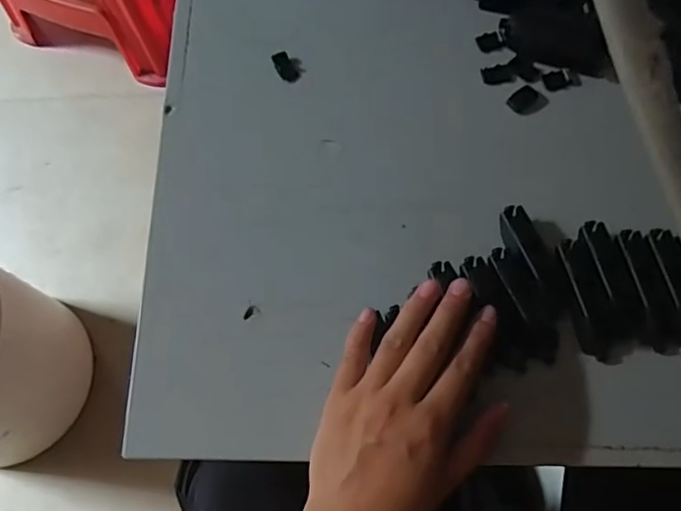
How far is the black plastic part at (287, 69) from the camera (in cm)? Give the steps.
Endpoints: (280, 51), (296, 82)
Actual span ~ 2.5 cm
Span in pixels = sqrt((296 - 280)**2 + (82 - 51)**2) = 35 px
Focal length ~ 550 px
Distance = focal length * actual span / span in pixels = 550 * 2.5 / 35 = 39.3 cm
